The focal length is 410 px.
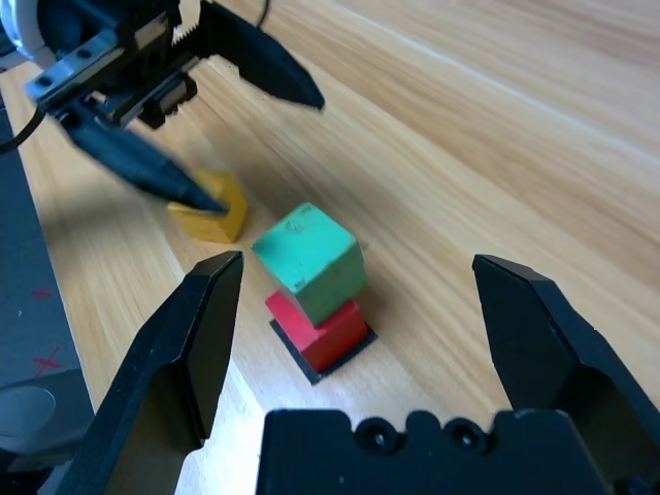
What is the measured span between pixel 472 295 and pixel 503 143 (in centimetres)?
13.5

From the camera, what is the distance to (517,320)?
103mm

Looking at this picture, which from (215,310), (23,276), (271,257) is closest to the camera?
(215,310)

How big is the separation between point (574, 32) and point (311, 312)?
36.7cm

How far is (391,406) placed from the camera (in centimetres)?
22.4

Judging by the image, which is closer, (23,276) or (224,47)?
(224,47)

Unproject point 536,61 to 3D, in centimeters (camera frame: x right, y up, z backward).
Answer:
(19.0, 16.6, -35.9)

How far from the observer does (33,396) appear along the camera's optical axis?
1.283ft

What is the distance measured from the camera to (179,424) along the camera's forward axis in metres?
0.09

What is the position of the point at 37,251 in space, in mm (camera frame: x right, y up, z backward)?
(-1033, -16, -1450)

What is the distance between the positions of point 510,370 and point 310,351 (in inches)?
5.12

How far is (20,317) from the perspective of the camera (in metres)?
1.29

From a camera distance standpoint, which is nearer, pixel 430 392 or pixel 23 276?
pixel 430 392

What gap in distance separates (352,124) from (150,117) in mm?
192

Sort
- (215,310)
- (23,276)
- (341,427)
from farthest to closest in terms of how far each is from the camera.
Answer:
(23,276), (215,310), (341,427)

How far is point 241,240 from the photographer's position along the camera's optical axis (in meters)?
0.31

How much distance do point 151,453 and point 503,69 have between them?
0.40m

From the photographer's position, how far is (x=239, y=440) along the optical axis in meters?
0.23

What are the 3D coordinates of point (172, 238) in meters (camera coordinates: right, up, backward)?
(-0.122, 0.007, -0.328)

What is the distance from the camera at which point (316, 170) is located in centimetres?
34.1

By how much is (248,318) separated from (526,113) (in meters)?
0.27

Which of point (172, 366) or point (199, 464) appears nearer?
point (172, 366)

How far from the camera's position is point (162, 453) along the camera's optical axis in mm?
78
